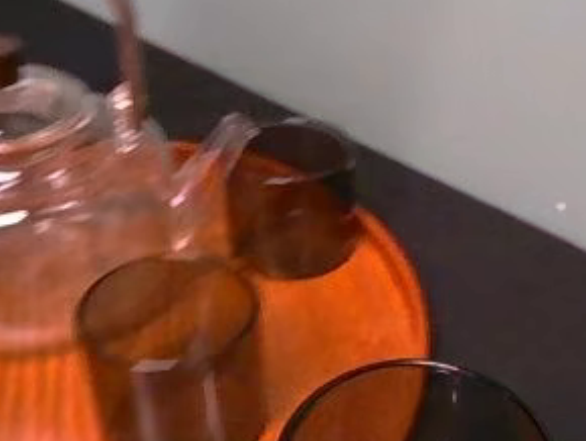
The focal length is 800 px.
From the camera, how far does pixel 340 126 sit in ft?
1.922

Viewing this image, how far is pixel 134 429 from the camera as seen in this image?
0.291 metres

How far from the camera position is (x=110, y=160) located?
361 mm

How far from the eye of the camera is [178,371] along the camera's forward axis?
10.69 inches

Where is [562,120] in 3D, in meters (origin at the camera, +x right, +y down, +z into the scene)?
(0.152, -0.056, 0.434)

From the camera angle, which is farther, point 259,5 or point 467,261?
point 259,5

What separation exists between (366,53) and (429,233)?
14.4 centimetres

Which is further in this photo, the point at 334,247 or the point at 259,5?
the point at 259,5

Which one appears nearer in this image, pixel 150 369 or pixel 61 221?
pixel 150 369

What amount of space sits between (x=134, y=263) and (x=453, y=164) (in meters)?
0.262

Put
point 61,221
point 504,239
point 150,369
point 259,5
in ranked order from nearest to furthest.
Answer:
point 150,369 < point 61,221 < point 504,239 < point 259,5

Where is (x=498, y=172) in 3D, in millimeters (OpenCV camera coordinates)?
(128, -30, 486)

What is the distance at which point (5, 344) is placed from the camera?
351 millimetres

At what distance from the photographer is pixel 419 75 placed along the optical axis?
50.7cm

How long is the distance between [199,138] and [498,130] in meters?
0.217

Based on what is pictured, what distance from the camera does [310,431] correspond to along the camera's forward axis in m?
0.186

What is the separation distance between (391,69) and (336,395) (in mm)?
369

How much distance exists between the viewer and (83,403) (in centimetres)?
34.2

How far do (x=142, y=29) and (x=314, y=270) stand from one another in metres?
0.428

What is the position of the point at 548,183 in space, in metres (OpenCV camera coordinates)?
(0.151, -0.022, 0.458)

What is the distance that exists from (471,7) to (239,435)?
284 mm

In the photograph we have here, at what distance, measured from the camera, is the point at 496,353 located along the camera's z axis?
1.209 feet

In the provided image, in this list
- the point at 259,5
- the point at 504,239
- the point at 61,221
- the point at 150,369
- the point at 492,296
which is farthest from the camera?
the point at 259,5
